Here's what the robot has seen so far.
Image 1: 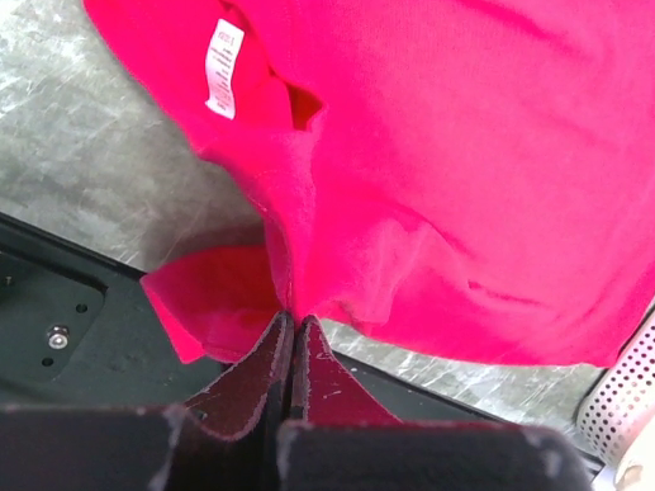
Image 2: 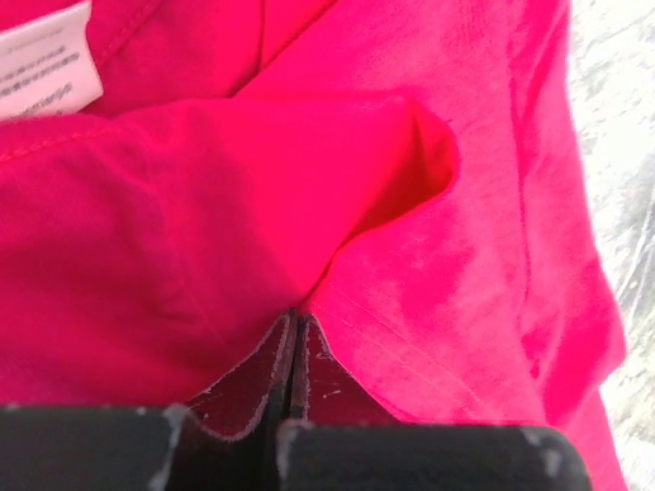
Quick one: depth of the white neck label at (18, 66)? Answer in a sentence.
The camera is 9.1 centimetres from the white neck label at (18, 66).
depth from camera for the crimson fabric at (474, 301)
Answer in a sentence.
It's about 18.1 centimetres away.
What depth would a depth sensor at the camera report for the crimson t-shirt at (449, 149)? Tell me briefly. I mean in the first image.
About 36.2 centimetres.
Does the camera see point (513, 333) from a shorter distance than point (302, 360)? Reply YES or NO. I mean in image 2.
NO
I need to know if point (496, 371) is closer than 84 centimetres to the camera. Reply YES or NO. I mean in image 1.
YES
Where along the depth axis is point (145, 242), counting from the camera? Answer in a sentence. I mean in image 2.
The depth is 11.7 centimetres.
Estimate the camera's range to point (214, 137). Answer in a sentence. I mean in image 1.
I'd say 24.6 centimetres.
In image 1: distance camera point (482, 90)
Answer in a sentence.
Point (482, 90) sits about 35.3 centimetres away.
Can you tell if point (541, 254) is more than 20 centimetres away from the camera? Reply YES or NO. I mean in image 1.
YES
